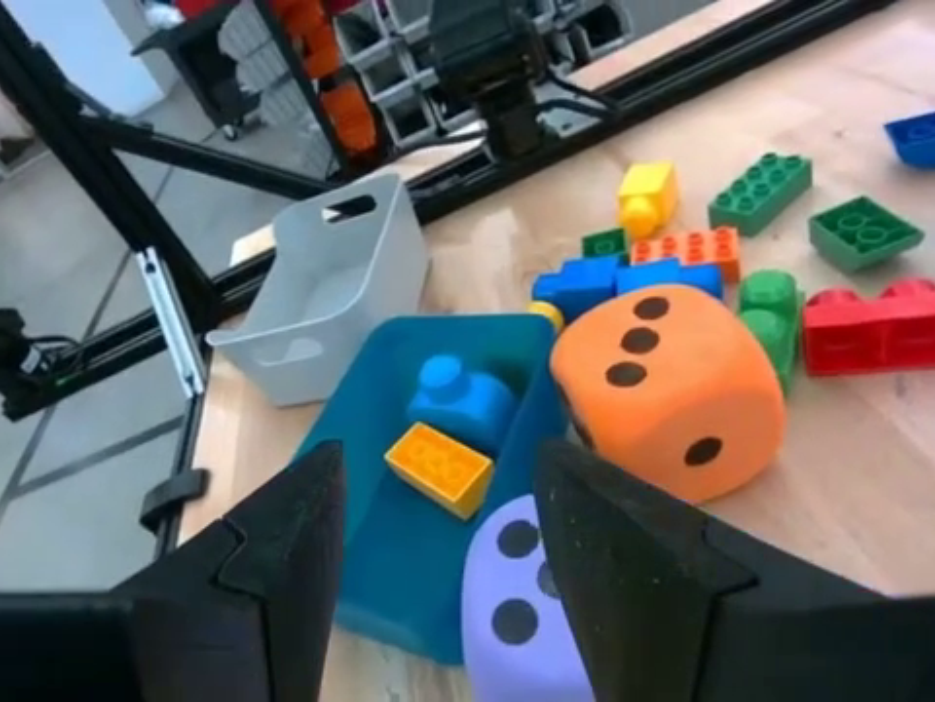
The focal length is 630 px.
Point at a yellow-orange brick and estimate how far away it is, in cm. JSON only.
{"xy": [437, 465], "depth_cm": 34.8}
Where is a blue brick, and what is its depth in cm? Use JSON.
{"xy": [456, 390], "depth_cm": 35.3}
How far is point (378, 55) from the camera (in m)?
2.064
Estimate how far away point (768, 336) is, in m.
0.312
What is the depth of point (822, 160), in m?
0.438
